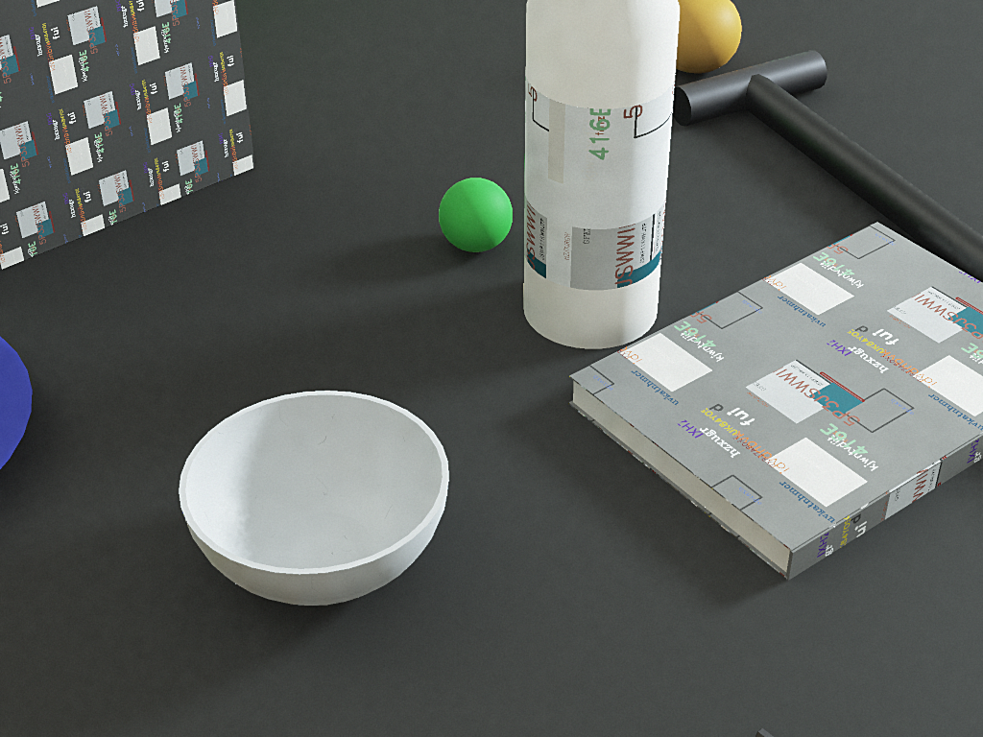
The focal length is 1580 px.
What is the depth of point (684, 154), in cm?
103.2
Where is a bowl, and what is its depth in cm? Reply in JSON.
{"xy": [315, 495], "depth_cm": 77.3}
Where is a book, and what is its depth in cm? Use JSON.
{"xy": [807, 395], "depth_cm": 81.0}
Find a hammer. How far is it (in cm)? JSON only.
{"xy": [829, 149], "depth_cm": 99.5}
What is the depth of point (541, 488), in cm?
78.5
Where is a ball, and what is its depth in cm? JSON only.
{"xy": [475, 215], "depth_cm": 91.5}
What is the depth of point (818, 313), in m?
0.865
